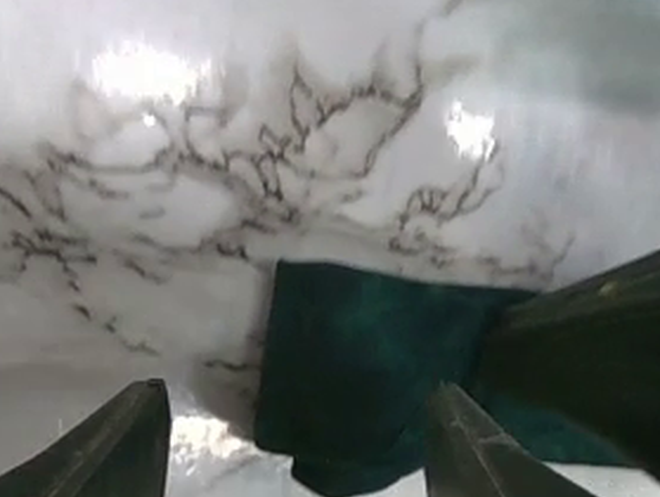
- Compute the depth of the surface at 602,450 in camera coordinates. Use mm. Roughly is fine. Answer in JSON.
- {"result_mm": 232}
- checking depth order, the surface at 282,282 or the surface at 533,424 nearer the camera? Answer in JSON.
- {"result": "surface at 282,282"}
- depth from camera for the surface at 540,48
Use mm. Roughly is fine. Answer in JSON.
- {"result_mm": 210}
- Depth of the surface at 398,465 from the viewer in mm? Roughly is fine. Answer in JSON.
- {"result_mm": 198}
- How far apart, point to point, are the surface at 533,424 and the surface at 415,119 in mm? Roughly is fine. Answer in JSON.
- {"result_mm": 78}
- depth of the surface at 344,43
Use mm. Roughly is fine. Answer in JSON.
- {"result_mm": 185}
